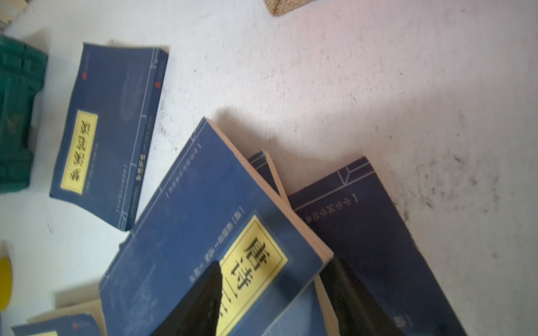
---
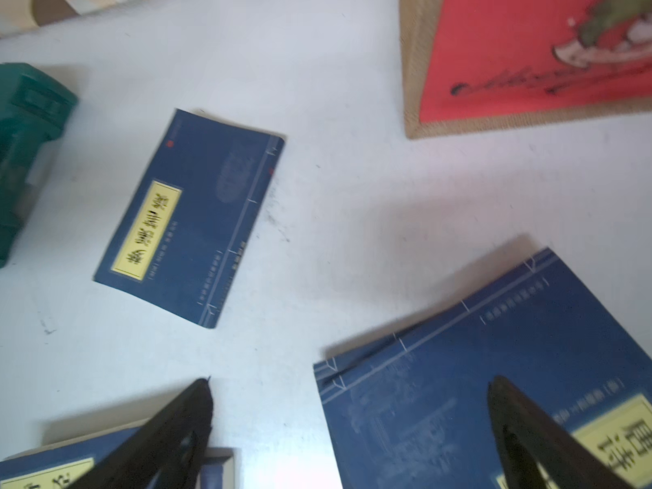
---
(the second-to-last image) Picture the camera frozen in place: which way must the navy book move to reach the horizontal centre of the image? right
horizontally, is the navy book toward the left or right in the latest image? right
